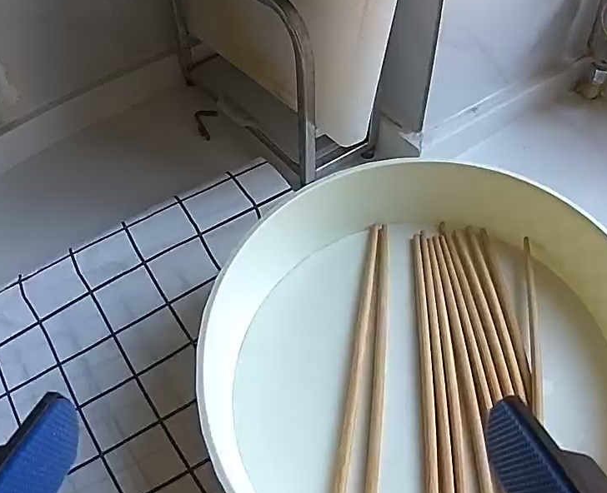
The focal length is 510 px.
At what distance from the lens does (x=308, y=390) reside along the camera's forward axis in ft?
1.001

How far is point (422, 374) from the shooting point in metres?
0.308

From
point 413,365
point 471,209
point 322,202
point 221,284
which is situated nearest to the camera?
point 221,284

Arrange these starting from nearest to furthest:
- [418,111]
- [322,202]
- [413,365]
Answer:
1. [413,365]
2. [322,202]
3. [418,111]

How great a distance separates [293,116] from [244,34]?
3.65 inches

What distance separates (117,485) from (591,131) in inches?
22.44

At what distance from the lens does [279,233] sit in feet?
1.076

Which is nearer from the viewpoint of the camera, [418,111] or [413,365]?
[413,365]

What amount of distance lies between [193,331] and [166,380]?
1.65 inches

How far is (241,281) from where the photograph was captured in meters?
0.309

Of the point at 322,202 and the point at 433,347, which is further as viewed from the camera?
the point at 322,202

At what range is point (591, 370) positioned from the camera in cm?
30.8

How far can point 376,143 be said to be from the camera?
45.8 centimetres

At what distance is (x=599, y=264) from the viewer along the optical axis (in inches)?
12.60

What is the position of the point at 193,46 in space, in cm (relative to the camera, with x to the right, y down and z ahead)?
(-11.8, -21.8, 51.7)

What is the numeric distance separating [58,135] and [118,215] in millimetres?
142

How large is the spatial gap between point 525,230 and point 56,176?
42.7cm

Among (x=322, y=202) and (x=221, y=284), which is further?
(x=322, y=202)

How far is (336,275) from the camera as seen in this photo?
0.357 metres

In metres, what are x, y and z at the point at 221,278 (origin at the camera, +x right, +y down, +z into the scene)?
(-0.046, 0.018, 0.287)

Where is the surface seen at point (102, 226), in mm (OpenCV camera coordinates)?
(-175, -18, 423)

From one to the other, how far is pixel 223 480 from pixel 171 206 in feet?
0.766

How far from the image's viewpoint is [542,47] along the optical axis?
0.465 meters
